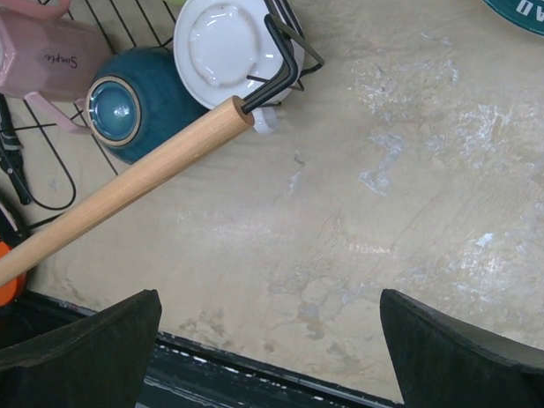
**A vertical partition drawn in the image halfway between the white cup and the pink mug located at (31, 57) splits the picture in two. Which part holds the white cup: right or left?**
right

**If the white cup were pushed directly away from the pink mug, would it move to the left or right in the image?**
right

